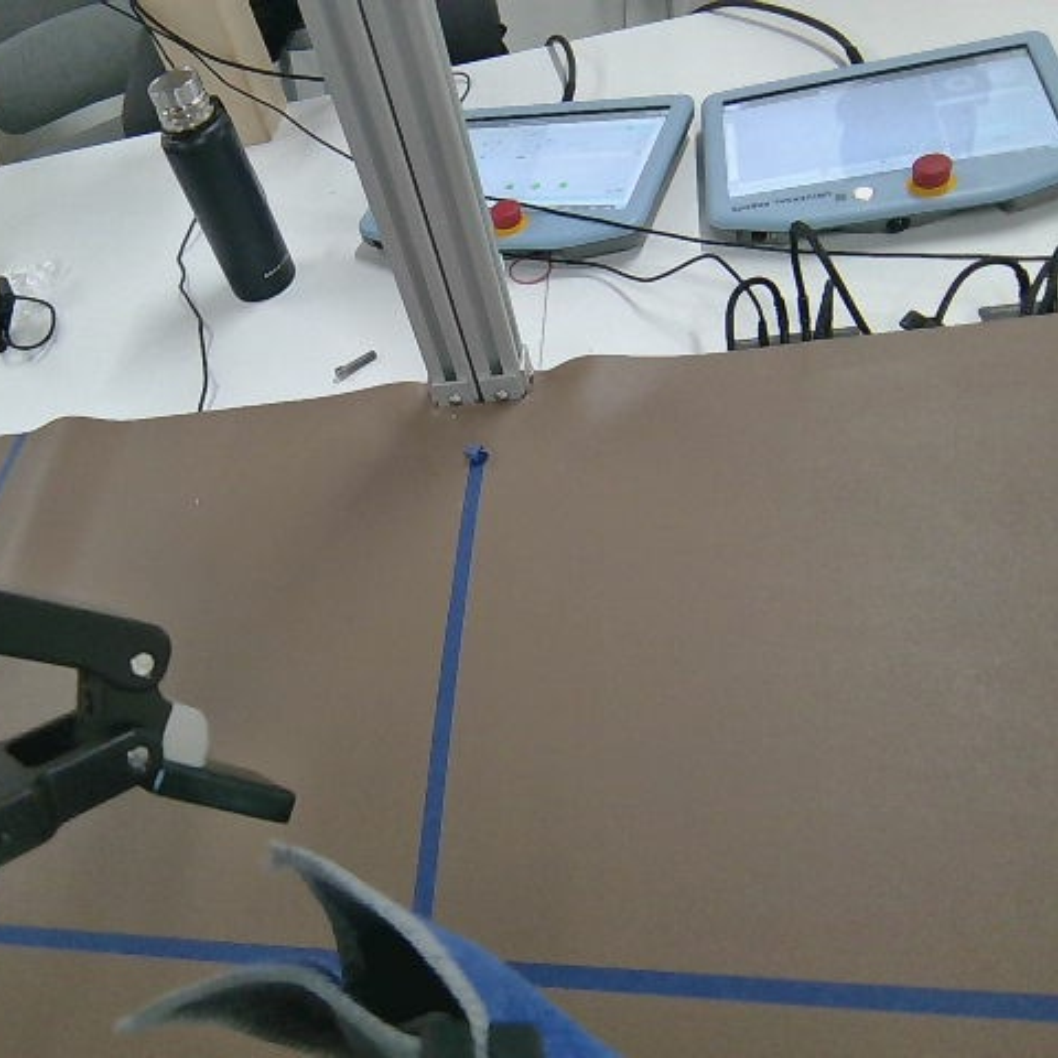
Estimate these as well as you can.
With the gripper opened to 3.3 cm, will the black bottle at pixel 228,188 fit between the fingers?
No.
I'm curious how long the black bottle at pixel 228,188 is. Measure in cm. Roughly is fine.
Best guess, 23 cm.
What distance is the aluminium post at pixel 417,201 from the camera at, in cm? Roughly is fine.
The depth is 58 cm.
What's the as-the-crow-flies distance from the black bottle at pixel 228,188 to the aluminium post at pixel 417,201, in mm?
They're about 455 mm apart.
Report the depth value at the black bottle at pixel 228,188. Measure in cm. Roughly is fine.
The black bottle at pixel 228,188 sits about 98 cm away.
